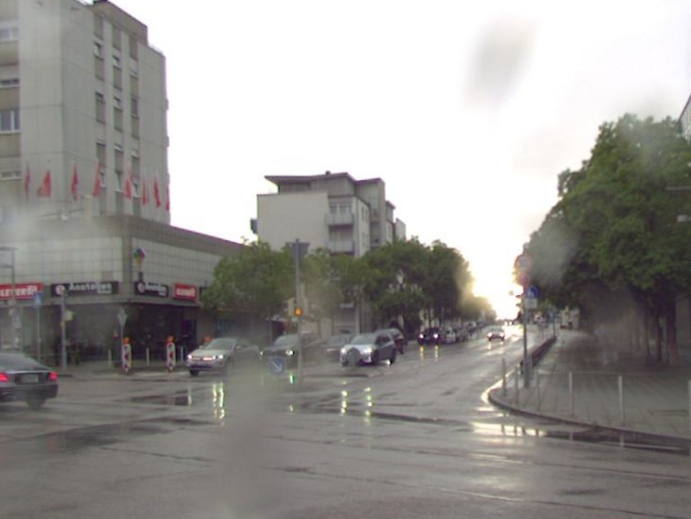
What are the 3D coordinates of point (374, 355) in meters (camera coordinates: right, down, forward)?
(1.50, 4.63, 46.58)

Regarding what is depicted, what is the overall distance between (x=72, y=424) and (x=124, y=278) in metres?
32.5

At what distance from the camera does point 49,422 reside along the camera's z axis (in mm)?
21061

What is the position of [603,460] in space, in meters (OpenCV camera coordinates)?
(3.71, 2.81, 13.22)

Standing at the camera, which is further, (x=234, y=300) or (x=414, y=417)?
(x=234, y=300)

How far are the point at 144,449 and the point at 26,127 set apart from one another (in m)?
53.2

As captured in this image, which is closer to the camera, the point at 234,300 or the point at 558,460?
the point at 558,460

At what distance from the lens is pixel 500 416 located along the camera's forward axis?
21817 millimetres

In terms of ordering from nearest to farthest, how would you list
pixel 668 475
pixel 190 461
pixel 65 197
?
pixel 668 475, pixel 190 461, pixel 65 197

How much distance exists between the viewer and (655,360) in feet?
155

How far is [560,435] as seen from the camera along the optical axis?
17.8 meters

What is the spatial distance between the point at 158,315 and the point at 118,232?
10.1m

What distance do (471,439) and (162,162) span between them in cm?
6373

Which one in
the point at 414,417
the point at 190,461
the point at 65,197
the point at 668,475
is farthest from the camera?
the point at 65,197

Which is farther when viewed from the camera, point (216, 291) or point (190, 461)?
point (216, 291)

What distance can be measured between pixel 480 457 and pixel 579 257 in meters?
24.8

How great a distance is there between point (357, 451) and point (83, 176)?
2164 inches

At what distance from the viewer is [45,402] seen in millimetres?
22254

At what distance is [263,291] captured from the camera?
2271 inches

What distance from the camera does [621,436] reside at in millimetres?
16826

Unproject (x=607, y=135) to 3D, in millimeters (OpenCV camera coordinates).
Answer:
(11313, -5200, 40380)

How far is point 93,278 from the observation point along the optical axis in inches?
2082

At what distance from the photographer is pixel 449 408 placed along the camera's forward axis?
24.1 metres
